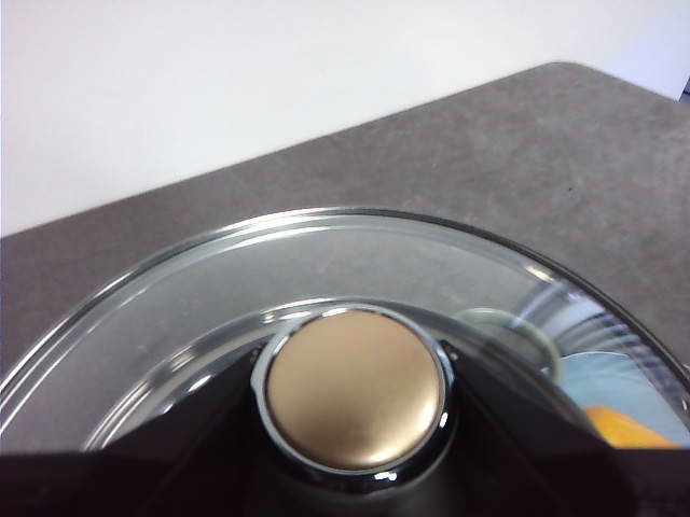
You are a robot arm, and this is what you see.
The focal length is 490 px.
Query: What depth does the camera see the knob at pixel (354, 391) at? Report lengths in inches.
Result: About 3.8 in.
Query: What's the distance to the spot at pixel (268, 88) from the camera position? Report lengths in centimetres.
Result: About 61.7 cm.
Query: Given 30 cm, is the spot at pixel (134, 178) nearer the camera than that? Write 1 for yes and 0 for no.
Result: 0
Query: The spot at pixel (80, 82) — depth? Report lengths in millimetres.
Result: About 493 mm.
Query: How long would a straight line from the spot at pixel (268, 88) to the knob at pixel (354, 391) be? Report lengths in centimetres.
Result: About 58.4 cm.
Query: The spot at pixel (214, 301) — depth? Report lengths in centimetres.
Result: About 18.4 cm.
